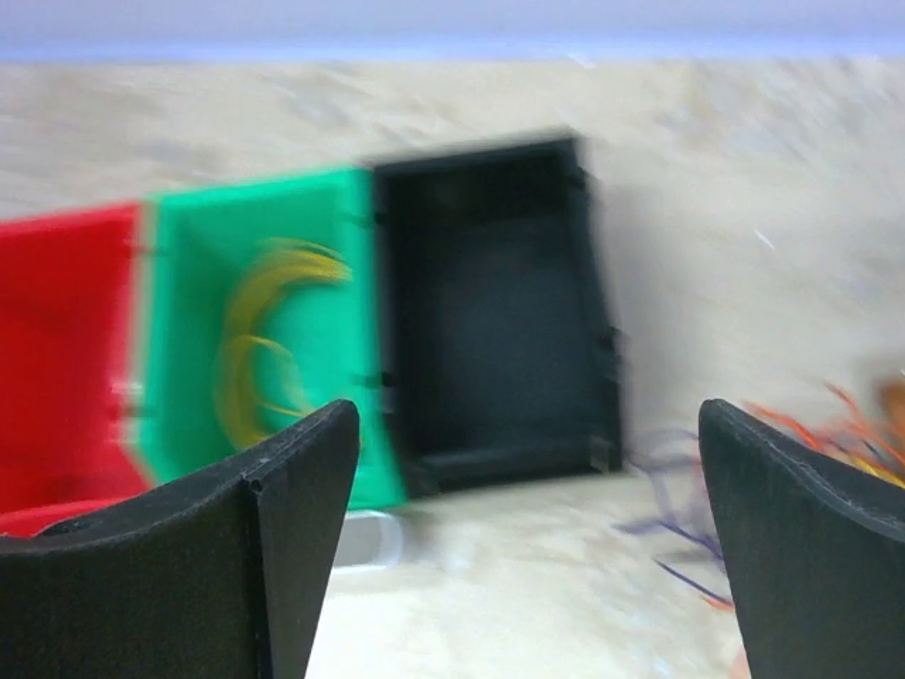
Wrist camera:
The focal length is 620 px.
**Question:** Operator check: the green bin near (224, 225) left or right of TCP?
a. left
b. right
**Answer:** a

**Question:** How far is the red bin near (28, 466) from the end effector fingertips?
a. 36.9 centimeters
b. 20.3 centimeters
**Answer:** a

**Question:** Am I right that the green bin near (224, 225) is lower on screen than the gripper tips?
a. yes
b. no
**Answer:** b

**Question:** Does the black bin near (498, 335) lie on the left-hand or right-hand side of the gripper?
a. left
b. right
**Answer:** a

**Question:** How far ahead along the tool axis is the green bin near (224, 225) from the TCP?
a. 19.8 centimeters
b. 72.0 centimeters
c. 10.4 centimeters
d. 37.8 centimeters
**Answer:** a

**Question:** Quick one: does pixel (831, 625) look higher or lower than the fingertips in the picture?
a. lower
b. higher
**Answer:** a

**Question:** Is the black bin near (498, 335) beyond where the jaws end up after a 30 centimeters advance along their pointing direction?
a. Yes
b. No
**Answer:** b

